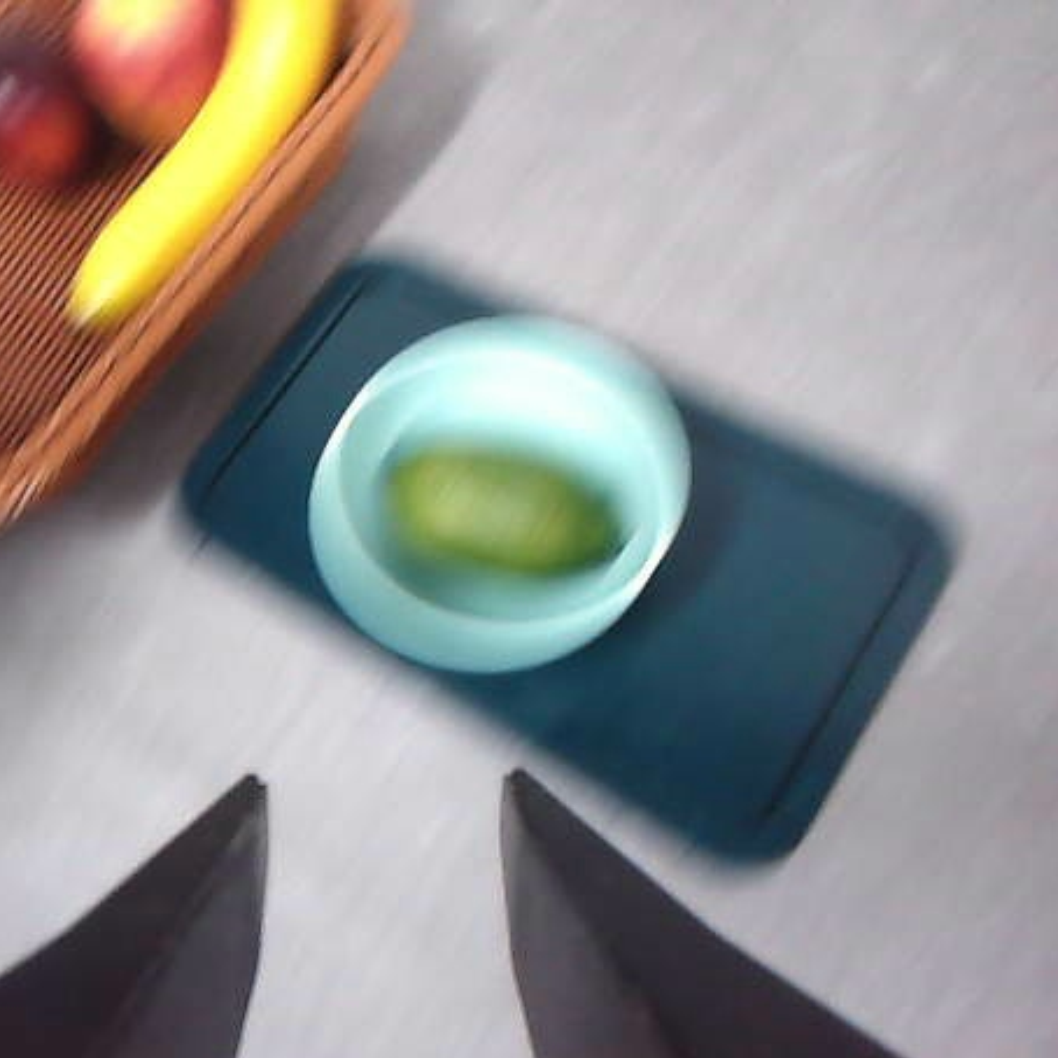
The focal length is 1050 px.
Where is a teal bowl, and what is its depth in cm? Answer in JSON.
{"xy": [544, 390], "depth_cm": 38.0}
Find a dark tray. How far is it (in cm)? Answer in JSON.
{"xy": [721, 709], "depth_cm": 37.2}
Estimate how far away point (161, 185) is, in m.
0.427
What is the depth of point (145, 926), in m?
0.087
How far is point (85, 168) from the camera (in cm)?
47.6
